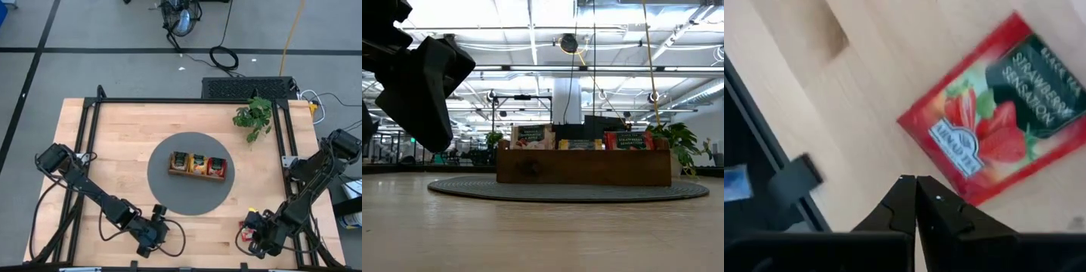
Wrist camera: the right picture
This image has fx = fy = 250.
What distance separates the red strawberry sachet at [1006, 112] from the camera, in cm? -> 12.7
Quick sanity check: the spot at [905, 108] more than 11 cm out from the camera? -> Yes.
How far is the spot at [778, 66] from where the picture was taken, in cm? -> 17.1
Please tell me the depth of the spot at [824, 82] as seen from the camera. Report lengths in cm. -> 16.1
